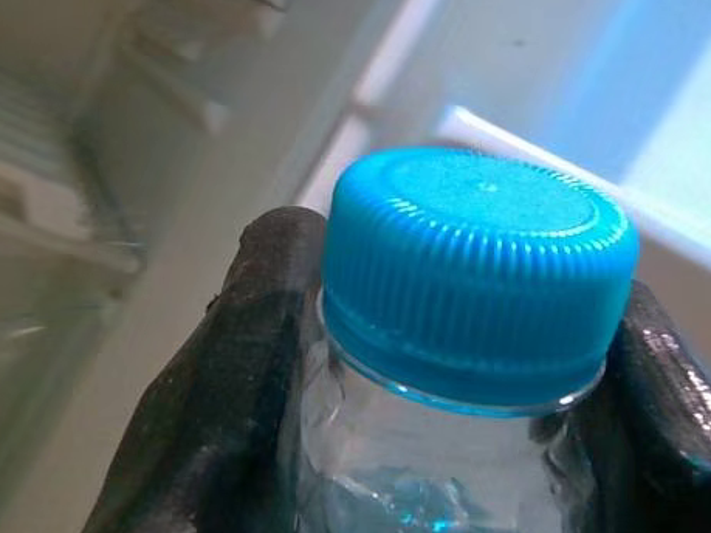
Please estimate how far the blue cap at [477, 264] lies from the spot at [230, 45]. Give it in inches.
Looks like 14.4 inches.
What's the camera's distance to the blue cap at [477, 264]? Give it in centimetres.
About 5.7 centimetres.
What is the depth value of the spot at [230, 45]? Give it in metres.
About 0.384 metres.
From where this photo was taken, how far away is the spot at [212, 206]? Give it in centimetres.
It's roughly 35.4 centimetres from the lens.
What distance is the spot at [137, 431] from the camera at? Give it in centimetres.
Somewhere near 6.1 centimetres.
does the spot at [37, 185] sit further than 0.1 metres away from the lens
Yep.
